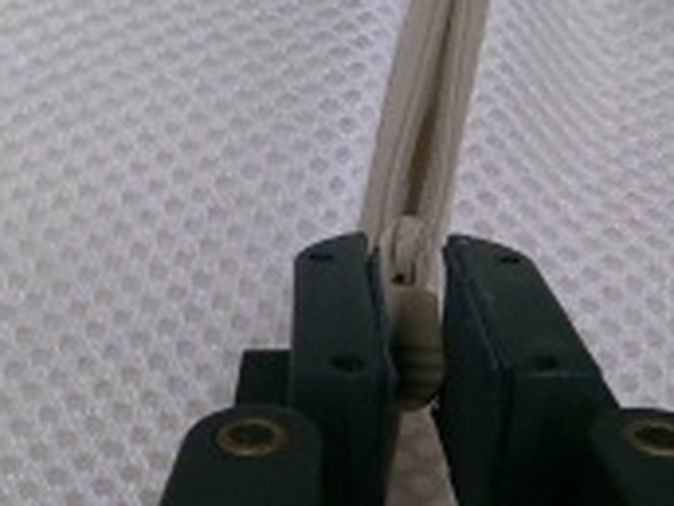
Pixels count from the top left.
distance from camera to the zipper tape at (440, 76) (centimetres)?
14.7 cm
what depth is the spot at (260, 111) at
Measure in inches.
5.6 in
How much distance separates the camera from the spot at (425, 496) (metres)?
0.106 m
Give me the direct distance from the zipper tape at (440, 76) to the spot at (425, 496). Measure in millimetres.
74 mm
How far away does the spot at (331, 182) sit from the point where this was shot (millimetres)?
137 mm
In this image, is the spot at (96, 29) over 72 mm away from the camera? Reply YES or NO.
YES
